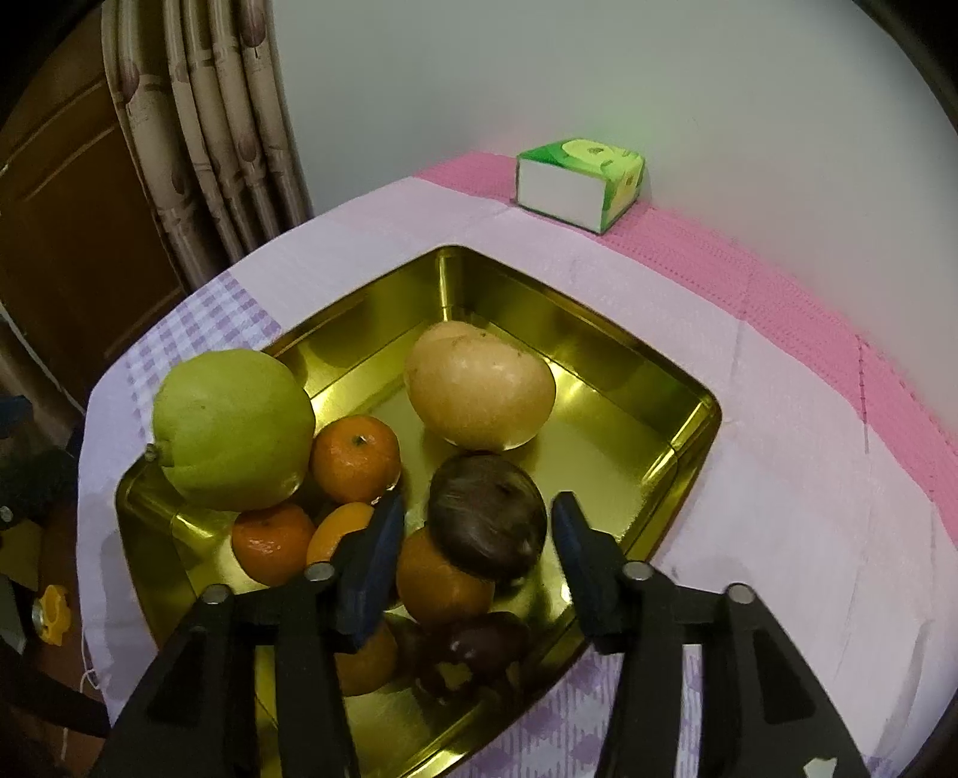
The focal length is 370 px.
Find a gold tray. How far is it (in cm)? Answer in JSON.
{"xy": [688, 431], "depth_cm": 15.7}
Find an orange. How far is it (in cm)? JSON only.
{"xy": [440, 580], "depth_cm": 11.4}
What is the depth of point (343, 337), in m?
0.187
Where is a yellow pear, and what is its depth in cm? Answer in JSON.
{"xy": [479, 392], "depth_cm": 13.5}
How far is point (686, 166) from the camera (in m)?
0.291
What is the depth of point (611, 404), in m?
0.193
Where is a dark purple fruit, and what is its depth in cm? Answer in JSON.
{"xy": [488, 524], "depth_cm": 9.8}
